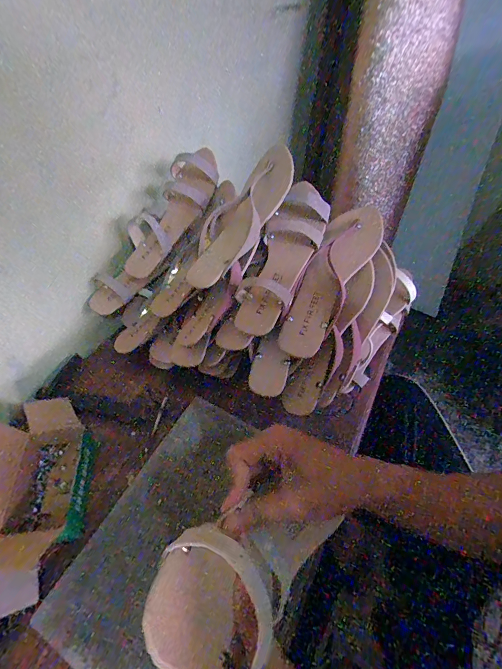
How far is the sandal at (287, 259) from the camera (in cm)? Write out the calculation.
Edges: (314, 188), (244, 333)
True span ≈ 21.8 cm
Apparent span = √((314 − 244)² + (333 − 188)²) = 161 px
Focal length ≈ 330 px
Distance from the camera = focal length × true span ÷ apparent span = 330 × 21.8 ÷ 161 = 44.7 cm
